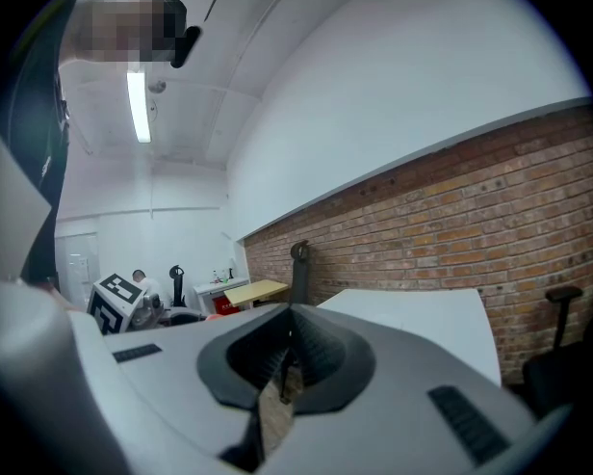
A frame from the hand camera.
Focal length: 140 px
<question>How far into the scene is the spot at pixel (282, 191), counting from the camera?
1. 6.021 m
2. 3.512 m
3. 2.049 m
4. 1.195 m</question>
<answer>4. 1.195 m</answer>
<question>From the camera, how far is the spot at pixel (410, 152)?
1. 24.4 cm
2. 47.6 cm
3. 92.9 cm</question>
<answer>2. 47.6 cm</answer>
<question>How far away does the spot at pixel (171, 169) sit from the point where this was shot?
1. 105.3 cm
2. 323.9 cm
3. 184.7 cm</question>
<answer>3. 184.7 cm</answer>
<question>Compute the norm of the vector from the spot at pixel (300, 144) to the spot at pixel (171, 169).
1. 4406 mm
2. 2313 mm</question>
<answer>2. 2313 mm</answer>
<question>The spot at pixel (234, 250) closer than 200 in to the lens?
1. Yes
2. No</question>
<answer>1. Yes</answer>
